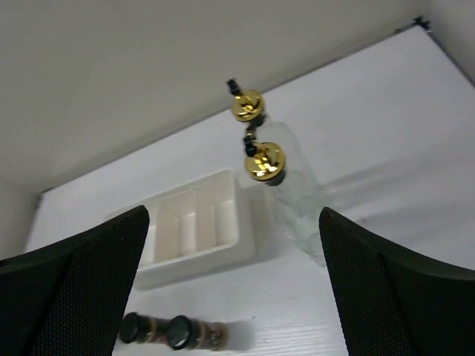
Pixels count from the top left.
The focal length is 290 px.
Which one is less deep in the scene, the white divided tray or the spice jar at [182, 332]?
the spice jar
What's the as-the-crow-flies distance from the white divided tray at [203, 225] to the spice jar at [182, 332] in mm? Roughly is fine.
209 millimeters
